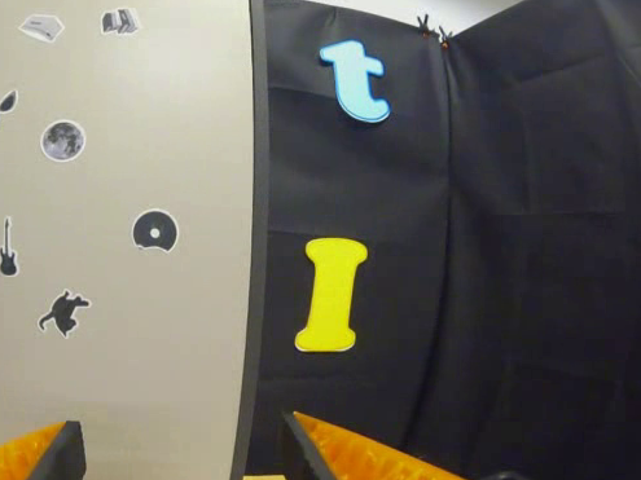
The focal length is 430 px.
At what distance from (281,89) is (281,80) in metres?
0.027

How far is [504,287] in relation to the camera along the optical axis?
3.154 ft

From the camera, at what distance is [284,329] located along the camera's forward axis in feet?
3.093

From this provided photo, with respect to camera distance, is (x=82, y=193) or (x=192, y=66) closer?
(x=82, y=193)

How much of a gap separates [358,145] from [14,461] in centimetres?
101.0

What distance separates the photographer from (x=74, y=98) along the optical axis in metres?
0.309

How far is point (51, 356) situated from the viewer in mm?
292

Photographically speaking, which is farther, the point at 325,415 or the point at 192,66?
the point at 325,415

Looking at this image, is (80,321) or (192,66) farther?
(192,66)

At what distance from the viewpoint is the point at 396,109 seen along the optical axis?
106.9 centimetres

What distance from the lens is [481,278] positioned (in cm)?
102.5

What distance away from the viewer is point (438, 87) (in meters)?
1.128

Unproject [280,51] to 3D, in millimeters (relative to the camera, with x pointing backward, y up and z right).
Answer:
(-937, 526, -66)

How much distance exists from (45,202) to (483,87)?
110.5 centimetres

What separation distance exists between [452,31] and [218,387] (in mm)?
1387

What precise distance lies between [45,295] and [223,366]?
181 mm

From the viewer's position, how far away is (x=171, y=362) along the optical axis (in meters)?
0.345

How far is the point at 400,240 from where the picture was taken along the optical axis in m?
1.062

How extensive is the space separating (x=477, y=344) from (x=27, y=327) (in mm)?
1004

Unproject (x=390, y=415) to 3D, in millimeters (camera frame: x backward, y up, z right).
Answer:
(-1077, -545, 233)

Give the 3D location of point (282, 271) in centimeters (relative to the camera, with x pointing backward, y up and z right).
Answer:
(-93.8, -7.9, -8.4)
